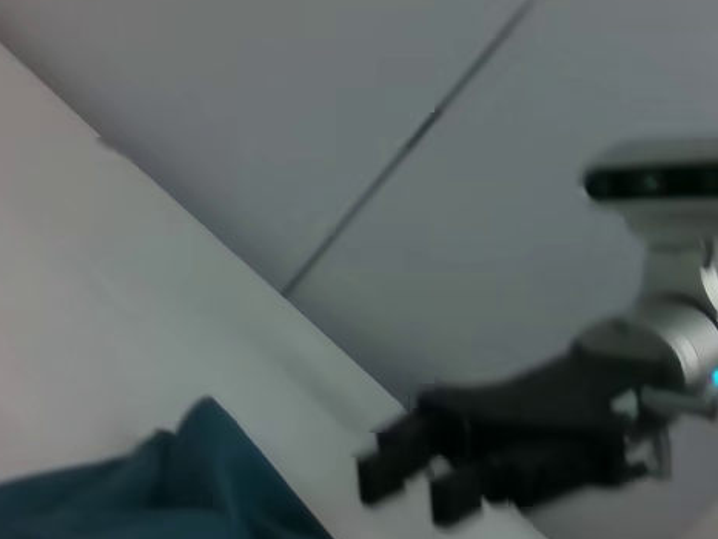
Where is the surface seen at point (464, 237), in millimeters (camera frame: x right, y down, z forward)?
(87, -26, 780)

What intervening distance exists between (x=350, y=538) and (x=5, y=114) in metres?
0.408

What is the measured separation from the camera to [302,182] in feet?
2.657

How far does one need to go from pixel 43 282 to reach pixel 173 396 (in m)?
0.092

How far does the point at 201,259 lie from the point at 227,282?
2.7cm

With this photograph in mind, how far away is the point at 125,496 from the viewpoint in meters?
0.356

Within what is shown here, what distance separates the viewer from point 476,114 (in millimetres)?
772

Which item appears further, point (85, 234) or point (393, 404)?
point (393, 404)

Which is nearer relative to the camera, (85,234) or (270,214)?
(85,234)

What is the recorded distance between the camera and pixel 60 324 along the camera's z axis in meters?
0.468

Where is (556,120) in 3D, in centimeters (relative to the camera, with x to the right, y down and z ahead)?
(15.6, -11.7, 75.7)

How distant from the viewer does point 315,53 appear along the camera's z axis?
0.802m

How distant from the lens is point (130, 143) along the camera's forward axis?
33.25 inches

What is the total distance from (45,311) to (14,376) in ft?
0.249

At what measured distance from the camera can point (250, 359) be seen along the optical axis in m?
0.611

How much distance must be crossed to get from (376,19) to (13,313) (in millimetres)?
449

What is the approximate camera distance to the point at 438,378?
0.793 metres

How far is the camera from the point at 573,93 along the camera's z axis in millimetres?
752

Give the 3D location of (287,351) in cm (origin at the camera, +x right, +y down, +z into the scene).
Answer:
(-5.2, 6.0, 67.5)

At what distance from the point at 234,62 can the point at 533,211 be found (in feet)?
0.938

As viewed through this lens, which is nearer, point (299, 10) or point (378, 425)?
point (378, 425)
